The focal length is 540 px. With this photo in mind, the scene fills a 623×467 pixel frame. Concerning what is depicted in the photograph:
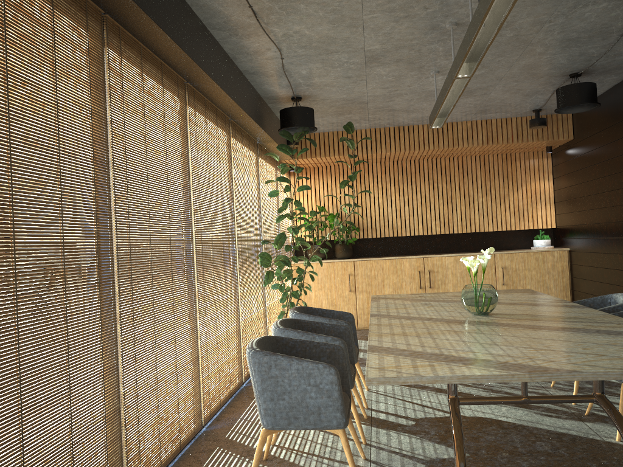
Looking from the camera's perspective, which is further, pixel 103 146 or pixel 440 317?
pixel 440 317

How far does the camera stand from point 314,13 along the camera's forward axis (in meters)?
4.48

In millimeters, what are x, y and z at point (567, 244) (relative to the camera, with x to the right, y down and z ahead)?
(4444, 185, 9373)

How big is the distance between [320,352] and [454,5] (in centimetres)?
304

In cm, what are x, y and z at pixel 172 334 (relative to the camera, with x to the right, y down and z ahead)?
(-106, 77, 413)

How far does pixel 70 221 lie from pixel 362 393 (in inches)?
130

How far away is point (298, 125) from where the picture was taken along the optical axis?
679cm

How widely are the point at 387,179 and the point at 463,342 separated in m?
7.21

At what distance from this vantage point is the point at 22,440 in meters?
2.36

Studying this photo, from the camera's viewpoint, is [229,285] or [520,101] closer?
[229,285]

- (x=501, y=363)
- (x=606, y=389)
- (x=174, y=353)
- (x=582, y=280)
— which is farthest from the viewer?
(x=582, y=280)

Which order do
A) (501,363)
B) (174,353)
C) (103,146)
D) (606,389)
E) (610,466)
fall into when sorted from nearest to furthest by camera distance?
1. (501,363)
2. (103,146)
3. (610,466)
4. (174,353)
5. (606,389)

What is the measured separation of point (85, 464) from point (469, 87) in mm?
6093

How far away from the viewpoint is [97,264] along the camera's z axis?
3.25m

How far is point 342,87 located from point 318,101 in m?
0.64

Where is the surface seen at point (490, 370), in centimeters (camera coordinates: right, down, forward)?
(85, 65, 257)

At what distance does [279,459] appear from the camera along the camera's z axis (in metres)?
3.99

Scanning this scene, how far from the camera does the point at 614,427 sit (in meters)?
4.26

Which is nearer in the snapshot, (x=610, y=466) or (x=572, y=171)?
(x=610, y=466)

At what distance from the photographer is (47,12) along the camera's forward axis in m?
2.73

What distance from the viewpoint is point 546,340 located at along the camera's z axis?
3222 millimetres

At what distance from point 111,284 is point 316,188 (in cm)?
738

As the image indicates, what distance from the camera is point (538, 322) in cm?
386
